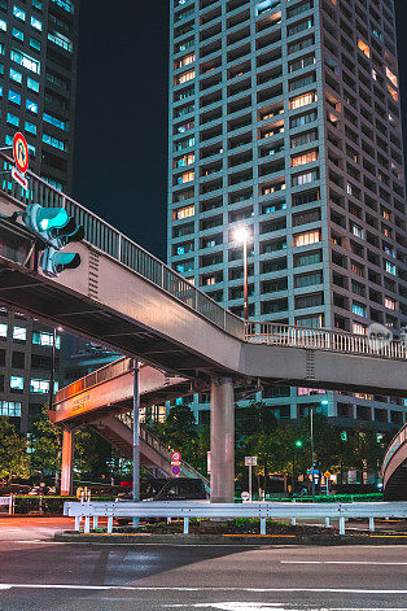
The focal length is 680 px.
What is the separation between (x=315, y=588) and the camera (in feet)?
35.3

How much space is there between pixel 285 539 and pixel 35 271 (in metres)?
11.1

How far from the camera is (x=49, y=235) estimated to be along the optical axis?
15.3 meters

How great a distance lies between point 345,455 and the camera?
72.6m

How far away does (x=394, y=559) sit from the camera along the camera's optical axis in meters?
15.1

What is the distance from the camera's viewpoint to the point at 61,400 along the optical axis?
47480 millimetres

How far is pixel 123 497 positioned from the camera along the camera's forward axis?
1464 inches

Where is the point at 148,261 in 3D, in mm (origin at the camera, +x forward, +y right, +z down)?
(22126, -1764, -1398)

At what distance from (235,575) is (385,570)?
10.2 feet

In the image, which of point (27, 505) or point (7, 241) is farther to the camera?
point (27, 505)

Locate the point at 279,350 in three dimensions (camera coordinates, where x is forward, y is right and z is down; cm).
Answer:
(2911, 326, 196)

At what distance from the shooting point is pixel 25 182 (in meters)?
15.1

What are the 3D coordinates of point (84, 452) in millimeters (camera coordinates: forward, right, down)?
(68338, -11887, 14750)

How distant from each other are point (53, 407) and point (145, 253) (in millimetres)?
31135

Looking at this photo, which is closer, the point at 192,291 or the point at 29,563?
the point at 29,563

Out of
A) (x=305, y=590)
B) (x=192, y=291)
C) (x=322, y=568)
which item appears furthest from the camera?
(x=192, y=291)

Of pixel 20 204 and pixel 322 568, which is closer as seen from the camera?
pixel 322 568

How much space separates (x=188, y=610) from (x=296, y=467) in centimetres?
5796

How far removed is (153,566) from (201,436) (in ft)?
172

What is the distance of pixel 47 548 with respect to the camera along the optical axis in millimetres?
18078

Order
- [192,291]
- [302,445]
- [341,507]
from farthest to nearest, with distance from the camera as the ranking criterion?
[302,445] → [192,291] → [341,507]

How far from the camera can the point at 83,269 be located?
59.4 feet

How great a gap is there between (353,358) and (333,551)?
14.5m
